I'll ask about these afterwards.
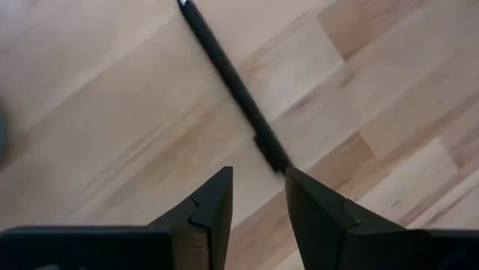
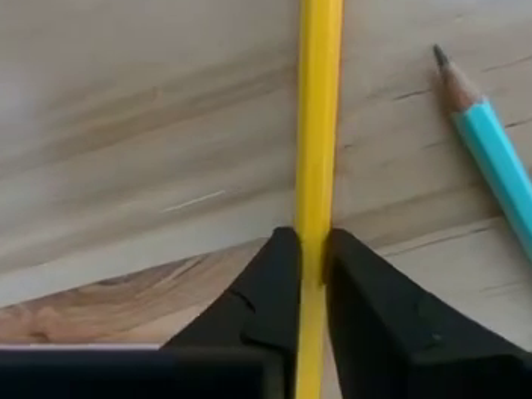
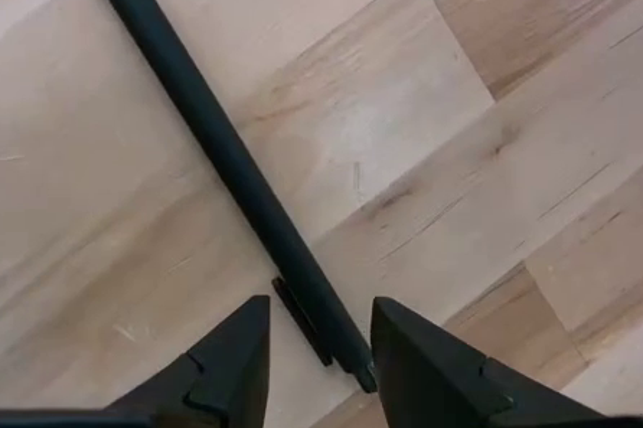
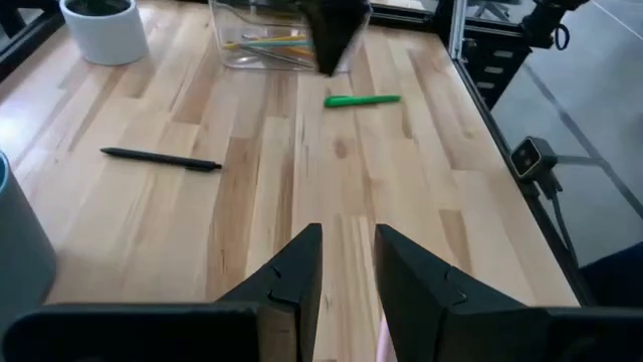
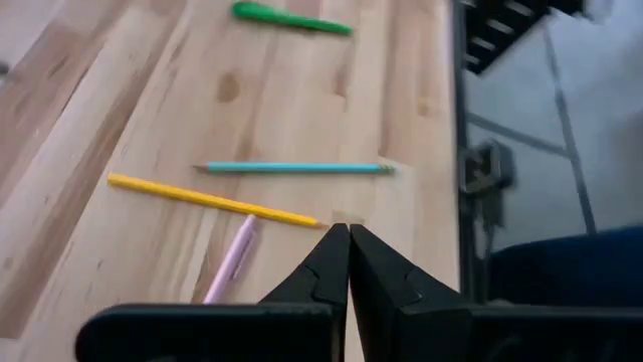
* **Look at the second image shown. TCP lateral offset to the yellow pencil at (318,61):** Left: 0.2 centimetres
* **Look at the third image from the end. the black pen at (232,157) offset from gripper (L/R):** Left: 2.4 centimetres
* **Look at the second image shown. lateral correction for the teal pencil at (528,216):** Right
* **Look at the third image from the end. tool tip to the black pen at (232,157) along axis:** 2.7 centimetres
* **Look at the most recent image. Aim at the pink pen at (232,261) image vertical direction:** Down
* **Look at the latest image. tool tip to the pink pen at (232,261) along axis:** 11.5 centimetres
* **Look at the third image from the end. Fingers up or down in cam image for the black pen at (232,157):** Up
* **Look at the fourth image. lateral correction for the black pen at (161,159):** Left
